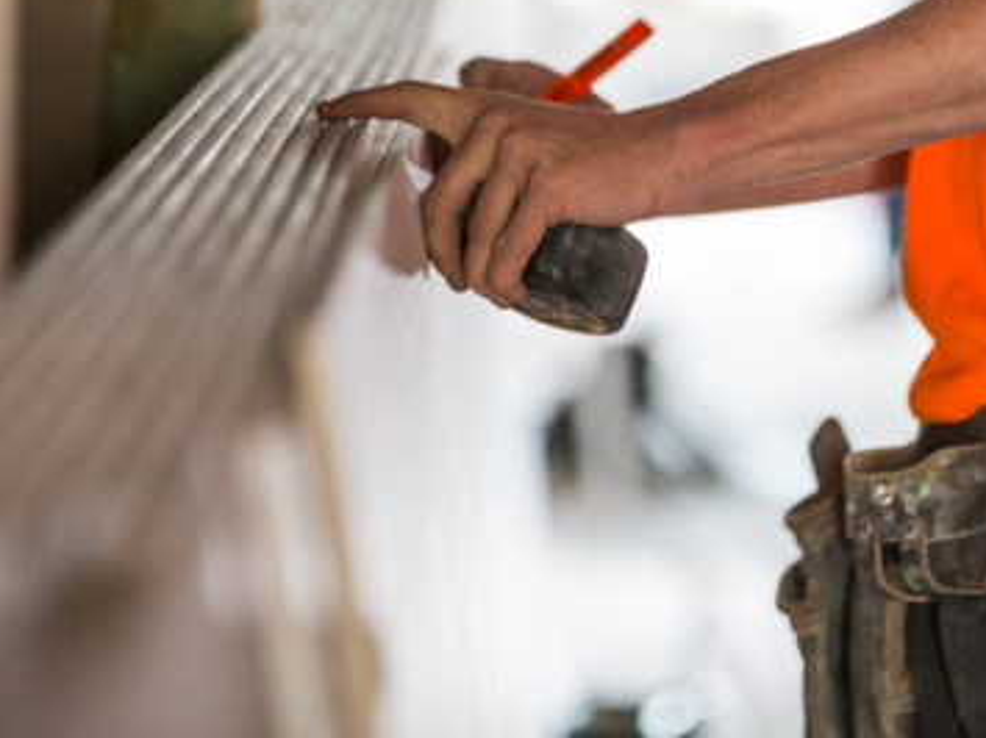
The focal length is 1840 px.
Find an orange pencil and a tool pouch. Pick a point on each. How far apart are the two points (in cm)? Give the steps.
Orange pencil: pixel (595, 65), depth ~ 89.9 cm
Tool pouch: pixel (940, 517), depth ~ 95.7 cm
Gap across the image ~ 29.5 cm
Depth gap = 95.7 - 89.9 = 5.8 cm
Straight-line distance = sqrt(gap across the image**2 + depth gap**2) = sqrt(29.5**2 + 5.8**2) = 30.1 cm
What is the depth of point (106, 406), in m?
0.563
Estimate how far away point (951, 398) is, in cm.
96.8
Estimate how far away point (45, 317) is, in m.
0.594
